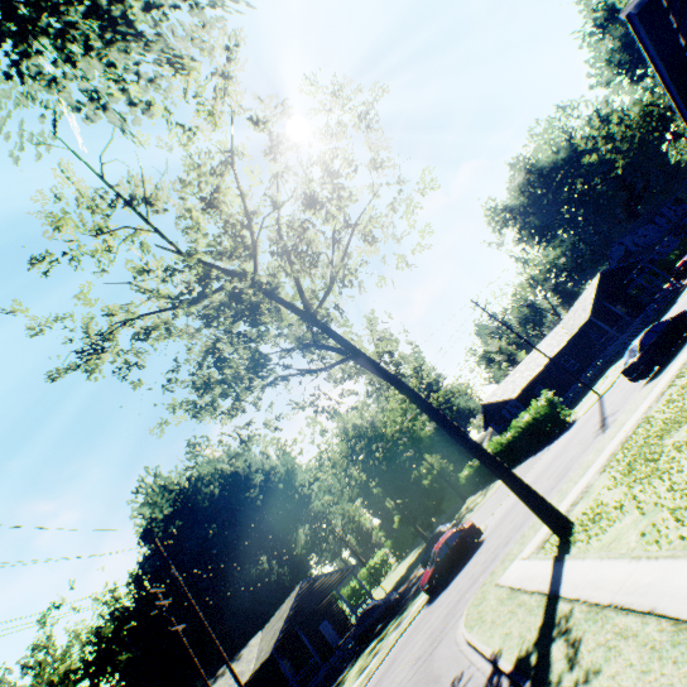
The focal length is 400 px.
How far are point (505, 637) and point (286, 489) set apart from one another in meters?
55.3

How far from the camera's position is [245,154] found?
1512cm

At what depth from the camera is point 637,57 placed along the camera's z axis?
19.5m

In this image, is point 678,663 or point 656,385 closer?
point 678,663

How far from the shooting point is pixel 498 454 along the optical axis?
44900 millimetres

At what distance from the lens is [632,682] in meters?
5.85

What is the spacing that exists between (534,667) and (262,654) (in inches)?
1270

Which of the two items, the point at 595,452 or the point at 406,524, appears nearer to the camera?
the point at 595,452

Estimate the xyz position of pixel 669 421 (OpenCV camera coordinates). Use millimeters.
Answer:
(10458, 2470, 13126)

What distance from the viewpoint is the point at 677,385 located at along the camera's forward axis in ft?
51.5

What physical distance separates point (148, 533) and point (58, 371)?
163 ft

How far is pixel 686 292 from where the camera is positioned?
1357 inches

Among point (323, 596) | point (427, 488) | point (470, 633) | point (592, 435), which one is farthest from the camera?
point (427, 488)

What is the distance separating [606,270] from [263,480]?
53037 millimetres

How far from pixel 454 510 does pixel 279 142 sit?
63.8 m

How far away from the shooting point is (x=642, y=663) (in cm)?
597

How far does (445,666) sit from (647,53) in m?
17.0

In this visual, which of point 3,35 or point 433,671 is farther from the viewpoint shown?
point 433,671

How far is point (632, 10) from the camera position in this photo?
22.7 ft

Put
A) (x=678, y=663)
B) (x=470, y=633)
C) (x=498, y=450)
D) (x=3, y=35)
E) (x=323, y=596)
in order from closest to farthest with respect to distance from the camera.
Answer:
(x=678, y=663) < (x=3, y=35) < (x=470, y=633) < (x=323, y=596) < (x=498, y=450)

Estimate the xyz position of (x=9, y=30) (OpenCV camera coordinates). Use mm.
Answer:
(-9125, -8542, 10780)

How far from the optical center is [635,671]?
596cm

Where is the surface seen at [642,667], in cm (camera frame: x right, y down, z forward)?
(427, 463, 591)
